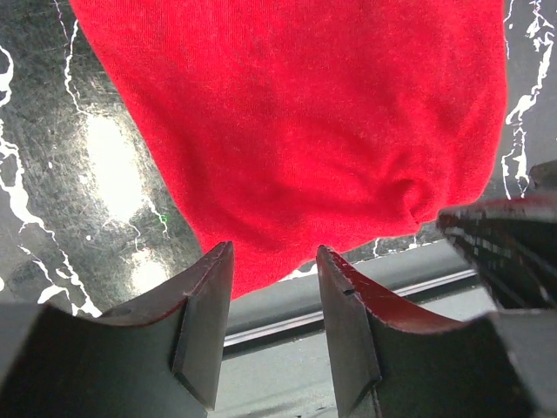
Q: What's the distance from my viewpoint to the surface at (424, 17)?
A: 15.5 centimetres
Q: depth from camera for the surface at (149, 273)
A: 18.4 centimetres
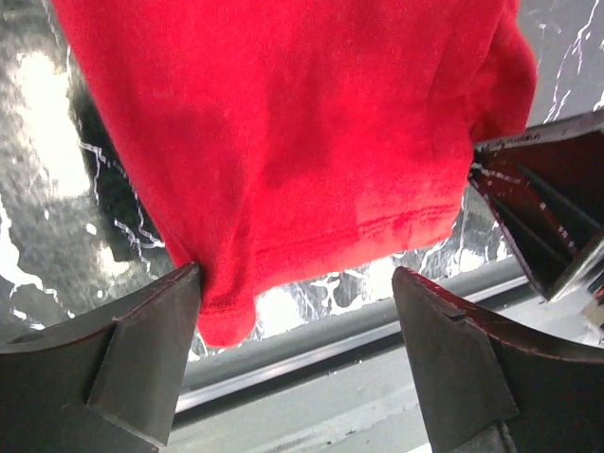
Q: What's the distance from my viewpoint to the surface at (73, 305)?
A: 15.1 centimetres
Q: depth from camera for the surface at (456, 202)
A: 17.2 centimetres
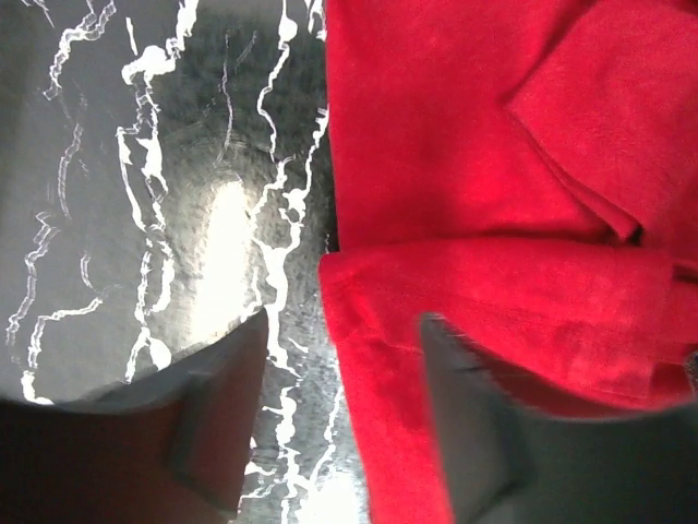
Q: What's the distance from my viewpoint to the surface at (12, 264)?
A: 20.1 centimetres
Q: depth from camera for the surface at (563, 56)
A: 15.1 centimetres
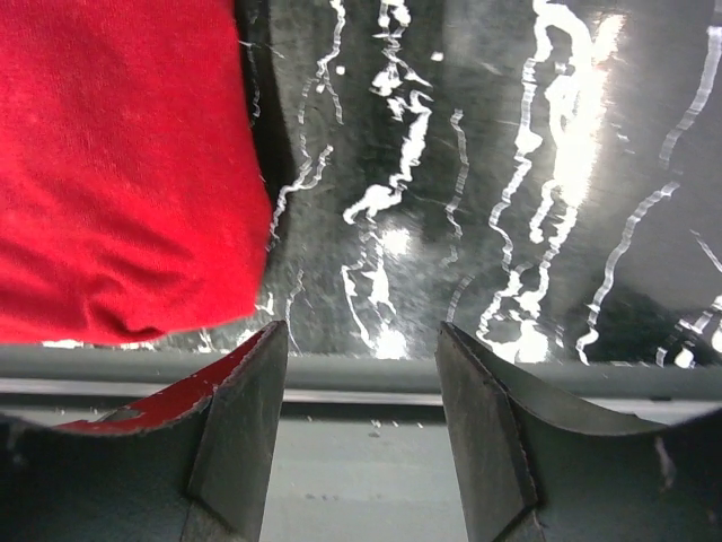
Q: What's the distance from my viewpoint to the surface at (604, 122)?
A: 15.1 centimetres
Q: depth from camera for the surface at (280, 434)
A: 23.5 centimetres
